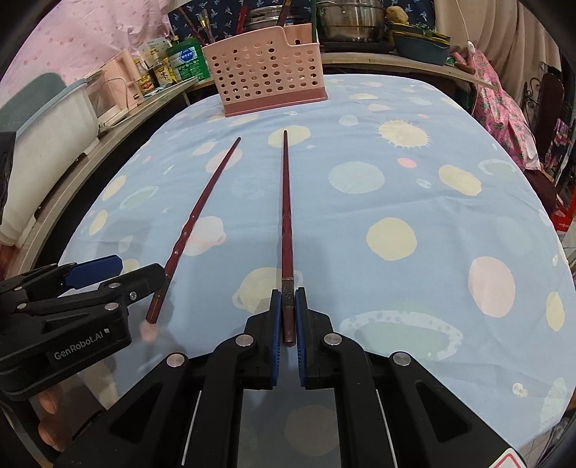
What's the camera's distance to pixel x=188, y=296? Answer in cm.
That's 14.5 cm.
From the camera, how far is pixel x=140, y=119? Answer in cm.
Roughly 38.9 cm from the viewpoint.
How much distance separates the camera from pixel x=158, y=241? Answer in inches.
7.3 in.
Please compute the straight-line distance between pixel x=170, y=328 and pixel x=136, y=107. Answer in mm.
About 813 mm, straight-line.
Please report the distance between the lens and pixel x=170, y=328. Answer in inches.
The camera is 5.2 in from pixel x=170, y=328.
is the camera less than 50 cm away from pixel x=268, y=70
Yep.
